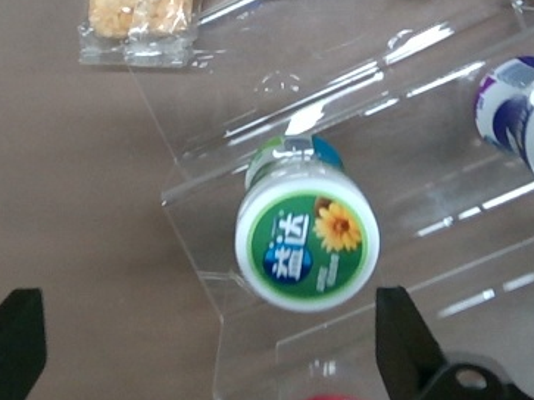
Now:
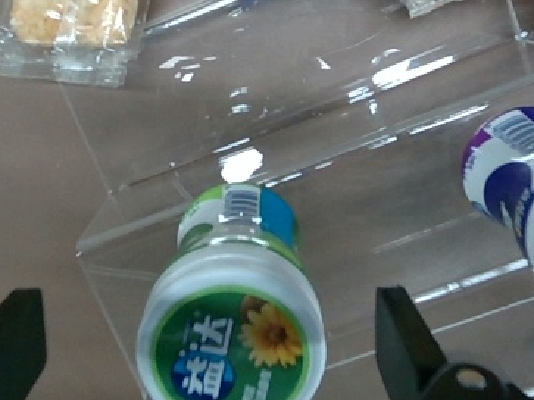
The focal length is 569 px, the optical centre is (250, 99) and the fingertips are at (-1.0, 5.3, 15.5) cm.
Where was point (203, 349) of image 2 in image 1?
[287, 240]
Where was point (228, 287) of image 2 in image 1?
[302, 192]
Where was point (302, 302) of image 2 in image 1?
[358, 201]
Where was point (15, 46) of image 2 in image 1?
[93, 39]
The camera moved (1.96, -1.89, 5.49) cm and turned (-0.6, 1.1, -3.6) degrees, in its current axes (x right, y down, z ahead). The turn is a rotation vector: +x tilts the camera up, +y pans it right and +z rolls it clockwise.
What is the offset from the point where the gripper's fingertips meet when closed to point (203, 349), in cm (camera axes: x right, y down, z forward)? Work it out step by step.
Same point in image 1: (287, 240)
Lens distortion: small
With the camera's turn undone = (287, 240) rotated by (0.6, -1.1, 3.6) degrees = (267, 235)
Shift in y = 235 - 349 = -114 px
Pixels from centre = 235 - 99 = 136 px
Depth = (focal length * move down - pixels from centre * move ahead) / shift = (569 * (-1.89) - 136 * 5.49) / (-114) = (-1075.41 - 746.64) / (-114) = -1822.05 / (-114) = 16.0 cm
Right of the camera = (x - centre x) * depth / focal length = (203 - 250) * 16.0 / 569 = -1.3 cm
Down from the camera = (y - centre y) * depth / focal length = (349 - 99) * 16.0 / 569 = 7.0 cm
Offset = (right, down, depth) - fingertips = (-1.3, 7.0, 16.0) - (-1.0, 5.3, 15.5) = (-0.3, 1.7, 0.5) cm
Would closing now pinch that exact spot? no
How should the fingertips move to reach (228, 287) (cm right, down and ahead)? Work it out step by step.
Same point in image 1: (302, 192)
Lens distortion: small
With the camera's turn undone = (302, 192) rotated by (0.6, -1.1, 3.6) degrees = (285, 188)
Shift in y = 188 - 287 = -99 px
Pixels from centre = 188 - 99 = 89 px
Depth = (focal length * move down - pixels from centre * move ahead) / shift = (569 * (-1.89) - 89 * 5.49) / (-99) = (-1075.41 - 488.61) / (-99) = -1564.02 / (-99) = 15.8 cm
Right of the camera = (x - centre x) * depth / focal length = (228 - 250) * 15.8 / 569 = -0.6 cm
Down from the camera = (y - centre y) * depth / focal length = (287 - 99) * 15.8 / 569 = 5.2 cm
Offset = (right, down, depth) - fingertips = (-0.6, 5.2, 15.8) - (-1.0, 5.3, 15.5) = (0.4, -0.1, 0.3) cm
Would closing now pinch that exact spot? yes
